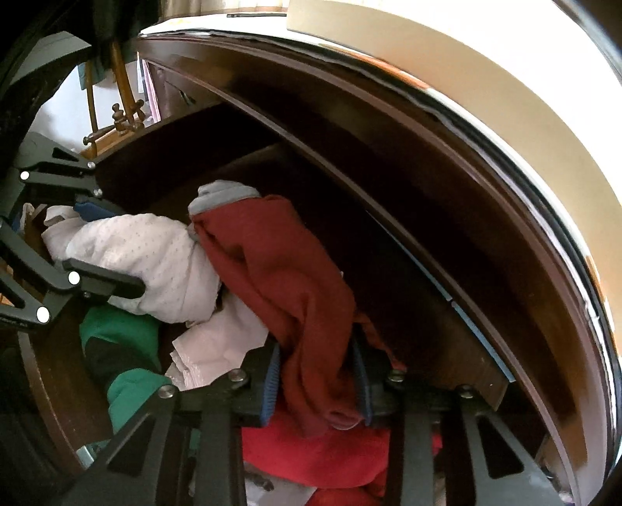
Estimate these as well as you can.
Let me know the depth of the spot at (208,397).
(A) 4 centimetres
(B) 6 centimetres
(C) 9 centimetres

B

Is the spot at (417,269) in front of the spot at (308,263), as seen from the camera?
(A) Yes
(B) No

B

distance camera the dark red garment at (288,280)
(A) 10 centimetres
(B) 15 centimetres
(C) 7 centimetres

A

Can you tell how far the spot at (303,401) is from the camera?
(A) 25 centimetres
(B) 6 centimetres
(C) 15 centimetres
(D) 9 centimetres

D

